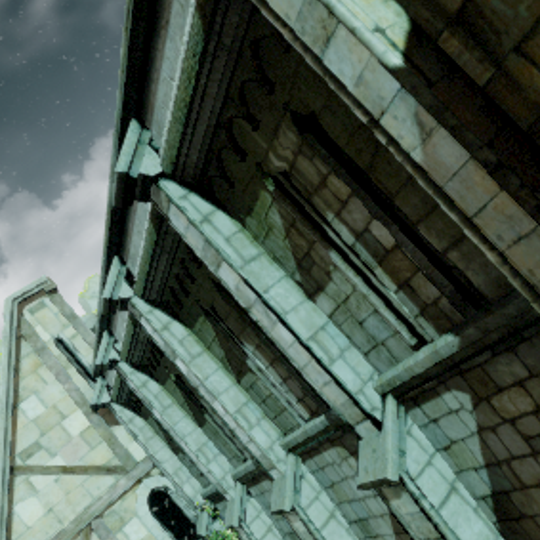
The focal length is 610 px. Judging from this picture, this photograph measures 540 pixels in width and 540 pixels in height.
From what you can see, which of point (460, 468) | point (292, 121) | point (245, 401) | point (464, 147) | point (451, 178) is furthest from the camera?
point (245, 401)

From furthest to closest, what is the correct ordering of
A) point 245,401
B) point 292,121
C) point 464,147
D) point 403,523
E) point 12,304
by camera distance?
point 12,304, point 245,401, point 403,523, point 292,121, point 464,147

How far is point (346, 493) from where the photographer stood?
921cm

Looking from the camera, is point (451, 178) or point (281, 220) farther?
point (281, 220)

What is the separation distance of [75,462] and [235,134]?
13202 millimetres

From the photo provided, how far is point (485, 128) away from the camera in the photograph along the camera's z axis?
153 inches

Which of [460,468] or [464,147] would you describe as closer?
[464,147]

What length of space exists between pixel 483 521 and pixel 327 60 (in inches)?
202

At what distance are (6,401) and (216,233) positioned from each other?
39.9 feet

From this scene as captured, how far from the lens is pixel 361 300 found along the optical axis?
6357mm

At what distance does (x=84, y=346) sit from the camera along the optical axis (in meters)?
18.2

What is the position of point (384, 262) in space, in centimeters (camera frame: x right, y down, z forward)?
(111, -7, 579)

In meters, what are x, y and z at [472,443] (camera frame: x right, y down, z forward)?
(2.09, 1.79, 6.11)

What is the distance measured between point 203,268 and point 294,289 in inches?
81.0

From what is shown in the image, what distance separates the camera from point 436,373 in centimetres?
592

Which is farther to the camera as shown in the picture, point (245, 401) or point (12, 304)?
point (12, 304)

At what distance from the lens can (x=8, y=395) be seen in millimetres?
16862

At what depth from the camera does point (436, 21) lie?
4.04 m

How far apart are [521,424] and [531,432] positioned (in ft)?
0.34

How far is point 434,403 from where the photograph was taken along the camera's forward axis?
630 cm

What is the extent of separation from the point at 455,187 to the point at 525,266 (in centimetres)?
71

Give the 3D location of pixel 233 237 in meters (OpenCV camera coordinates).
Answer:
(-0.40, -0.37, 7.22)

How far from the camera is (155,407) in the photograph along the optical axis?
13.5m
